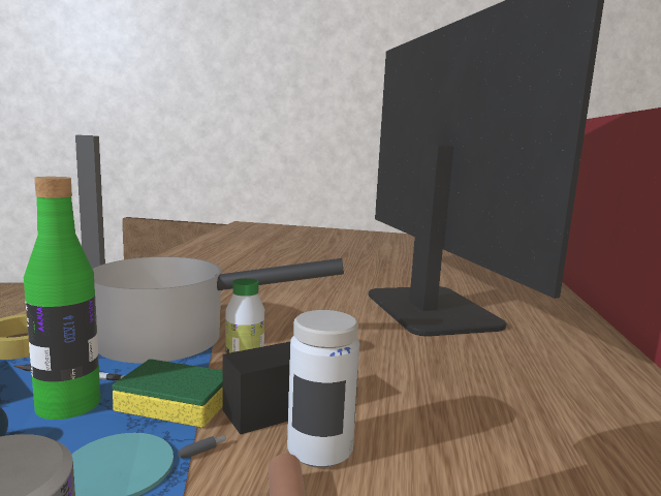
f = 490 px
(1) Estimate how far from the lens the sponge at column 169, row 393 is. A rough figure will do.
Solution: around 481mm
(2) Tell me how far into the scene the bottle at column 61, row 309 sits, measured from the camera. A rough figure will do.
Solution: around 460mm
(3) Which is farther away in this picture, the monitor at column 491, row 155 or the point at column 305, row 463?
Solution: the monitor at column 491, row 155
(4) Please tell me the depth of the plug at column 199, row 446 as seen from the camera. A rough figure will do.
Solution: around 435mm
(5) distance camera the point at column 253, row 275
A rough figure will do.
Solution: around 656mm
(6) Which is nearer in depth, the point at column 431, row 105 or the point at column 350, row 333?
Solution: the point at column 350, row 333
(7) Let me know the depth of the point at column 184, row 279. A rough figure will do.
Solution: around 752mm
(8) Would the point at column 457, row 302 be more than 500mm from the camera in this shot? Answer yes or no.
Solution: yes
